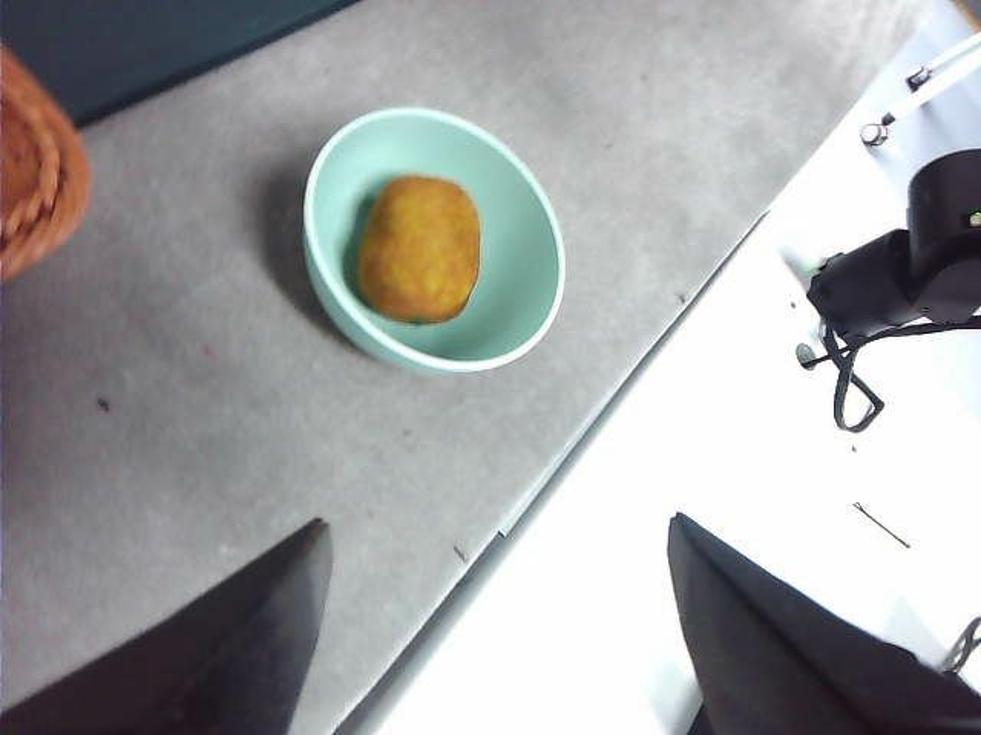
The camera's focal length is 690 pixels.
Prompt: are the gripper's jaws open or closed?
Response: open

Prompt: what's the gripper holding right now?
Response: nothing

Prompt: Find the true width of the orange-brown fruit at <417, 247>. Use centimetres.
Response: Probably around 5.5 cm.

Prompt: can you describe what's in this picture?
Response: a mint green bowl with a rounded orange-brown object in it sits on a grey surface, with part of a woven orange-brown item at the left edge, dark gripper jaws at the bottom, and a black device with a cable on a white surface to the right.

